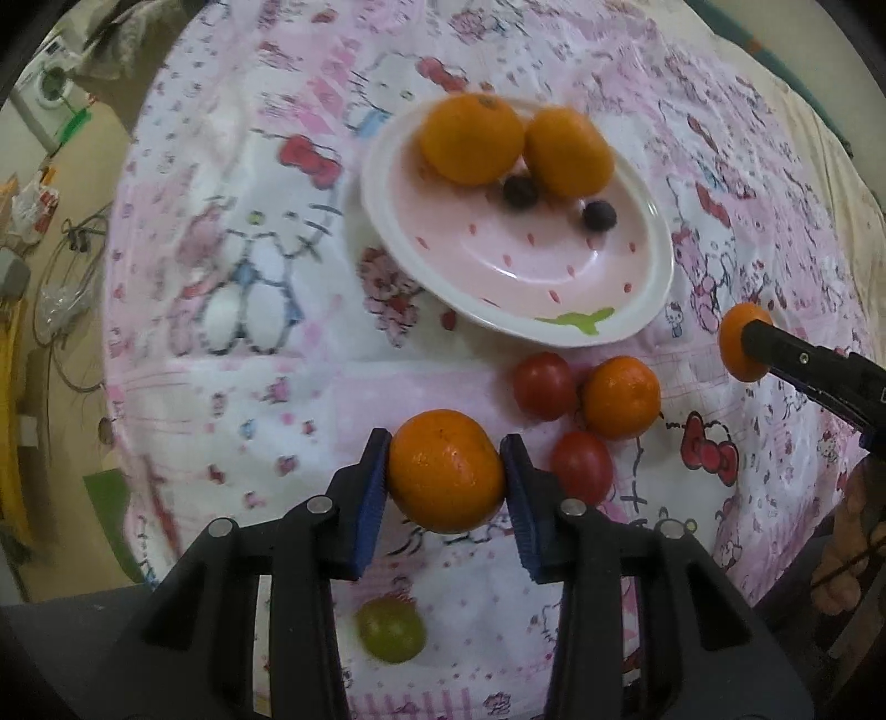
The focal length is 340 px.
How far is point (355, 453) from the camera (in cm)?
14.1
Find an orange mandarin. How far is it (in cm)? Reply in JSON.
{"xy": [446, 471], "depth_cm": 9.4}
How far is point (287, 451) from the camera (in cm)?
13.2
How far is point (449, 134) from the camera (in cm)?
15.8
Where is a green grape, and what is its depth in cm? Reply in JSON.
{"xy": [390, 628], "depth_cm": 10.4}
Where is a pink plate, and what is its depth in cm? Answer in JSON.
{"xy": [554, 327], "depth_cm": 15.8}
